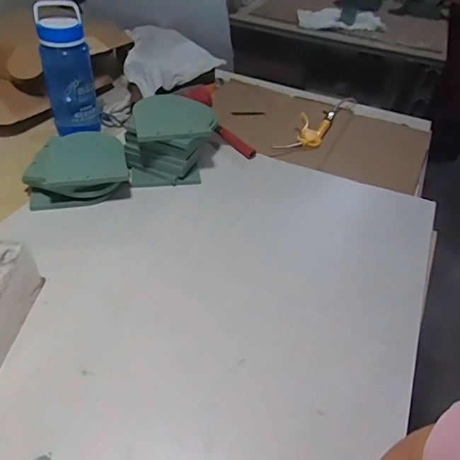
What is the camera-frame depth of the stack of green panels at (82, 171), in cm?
84.0
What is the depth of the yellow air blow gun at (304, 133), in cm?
108.3
